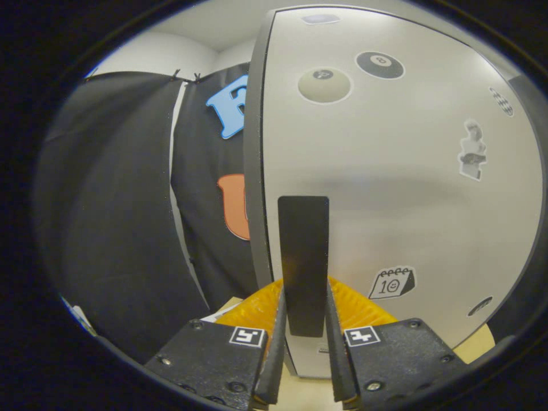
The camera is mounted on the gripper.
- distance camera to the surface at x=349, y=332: 2.3 inches.
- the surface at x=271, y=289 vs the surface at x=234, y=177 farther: The surface at x=234, y=177.
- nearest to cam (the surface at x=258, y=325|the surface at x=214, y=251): The surface at x=258, y=325.
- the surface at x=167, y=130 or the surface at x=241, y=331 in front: The surface at x=241, y=331.
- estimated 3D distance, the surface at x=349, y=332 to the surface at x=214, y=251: 35.8 inches.
